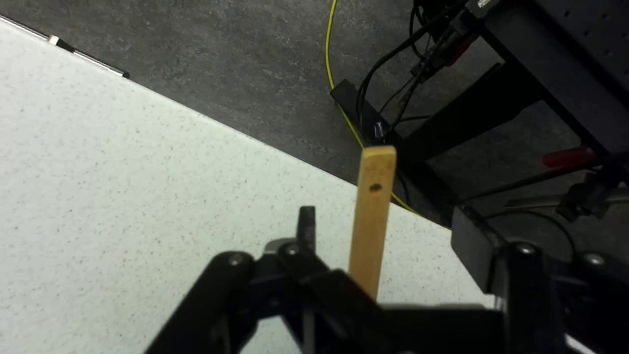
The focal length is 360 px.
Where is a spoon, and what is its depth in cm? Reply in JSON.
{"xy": [371, 223], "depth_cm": 13.5}
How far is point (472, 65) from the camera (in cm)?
123.8
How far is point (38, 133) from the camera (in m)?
0.301
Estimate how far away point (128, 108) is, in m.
0.306
